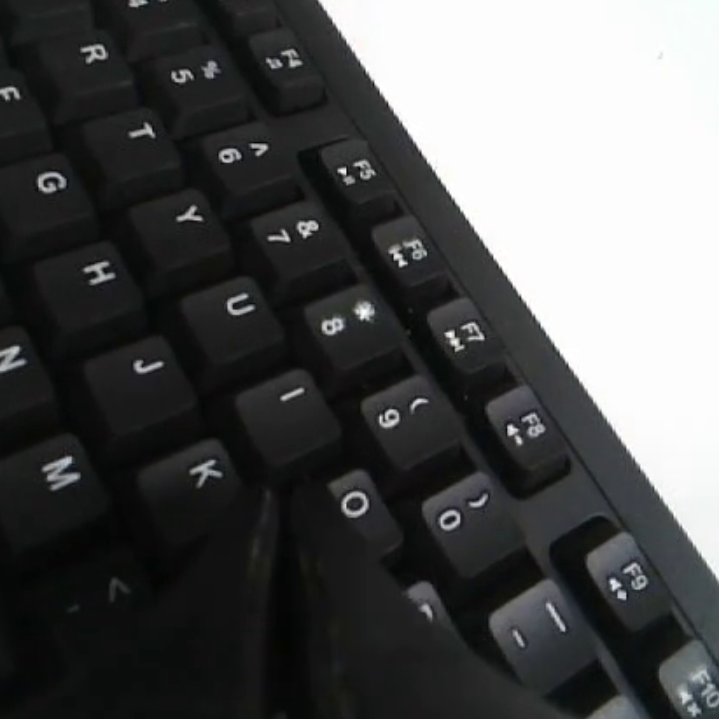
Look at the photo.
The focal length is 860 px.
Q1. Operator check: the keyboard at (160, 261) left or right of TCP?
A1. left

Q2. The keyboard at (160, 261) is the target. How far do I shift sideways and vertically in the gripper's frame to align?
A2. 2.0 centimeters to the left, 3.8 centimeters up

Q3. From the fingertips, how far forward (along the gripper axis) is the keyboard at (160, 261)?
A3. 4.0 centimeters

